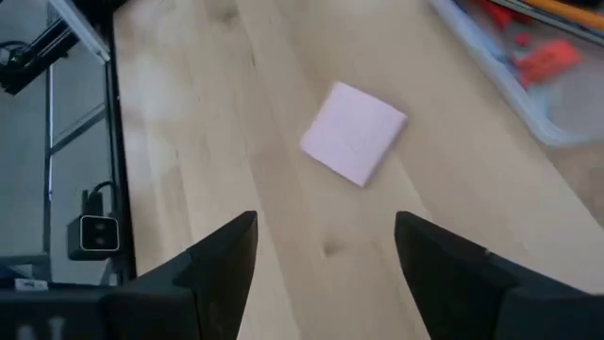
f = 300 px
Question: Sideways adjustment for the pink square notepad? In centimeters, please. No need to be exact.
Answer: 4 cm right

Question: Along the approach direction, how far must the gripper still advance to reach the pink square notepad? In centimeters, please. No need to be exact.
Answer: 18 cm

